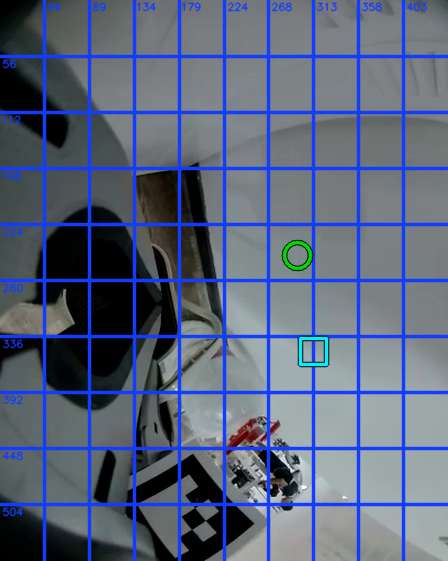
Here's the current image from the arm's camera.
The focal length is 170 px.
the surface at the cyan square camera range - 30.3 centimeters
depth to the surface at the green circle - 26.9 centimeters
